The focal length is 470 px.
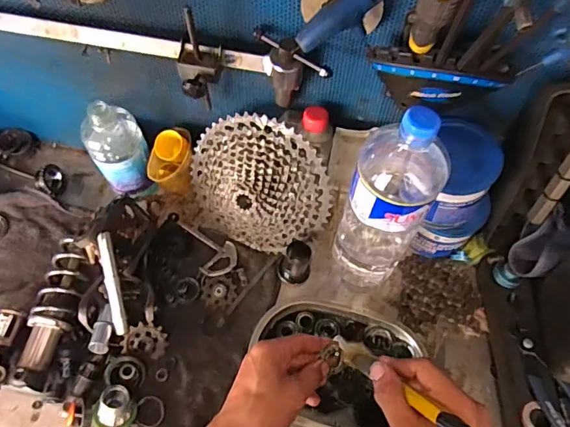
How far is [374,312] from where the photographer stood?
615 millimetres

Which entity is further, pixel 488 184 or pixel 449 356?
pixel 449 356

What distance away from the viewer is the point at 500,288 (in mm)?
617

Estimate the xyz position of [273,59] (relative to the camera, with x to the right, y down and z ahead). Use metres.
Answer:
(-0.012, -0.164, 0.497)

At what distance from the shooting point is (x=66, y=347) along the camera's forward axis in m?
0.58

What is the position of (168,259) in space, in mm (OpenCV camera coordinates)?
(-161, 64, 645)

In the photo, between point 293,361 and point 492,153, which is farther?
point 492,153

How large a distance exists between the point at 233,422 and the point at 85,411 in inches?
8.86

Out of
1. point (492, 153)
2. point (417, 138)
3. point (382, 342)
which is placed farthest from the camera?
point (382, 342)

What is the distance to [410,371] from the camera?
42.7 cm

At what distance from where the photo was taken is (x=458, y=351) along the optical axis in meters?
0.61

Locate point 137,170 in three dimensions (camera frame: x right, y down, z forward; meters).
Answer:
(-0.204, -0.059, 0.647)

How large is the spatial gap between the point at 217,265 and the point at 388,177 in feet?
0.98

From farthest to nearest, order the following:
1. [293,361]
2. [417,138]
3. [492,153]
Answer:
[492,153]
[293,361]
[417,138]

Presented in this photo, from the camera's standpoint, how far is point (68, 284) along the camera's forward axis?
60.9cm

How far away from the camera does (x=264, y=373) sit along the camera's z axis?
1.433 ft

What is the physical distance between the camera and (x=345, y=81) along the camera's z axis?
0.55m

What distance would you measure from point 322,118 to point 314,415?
35.8 centimetres

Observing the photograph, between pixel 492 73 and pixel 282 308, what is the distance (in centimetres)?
36.7

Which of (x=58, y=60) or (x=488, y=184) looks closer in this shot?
(x=488, y=184)

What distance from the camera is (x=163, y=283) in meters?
0.62

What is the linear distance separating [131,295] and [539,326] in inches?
20.41

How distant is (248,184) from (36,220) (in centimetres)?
34.0
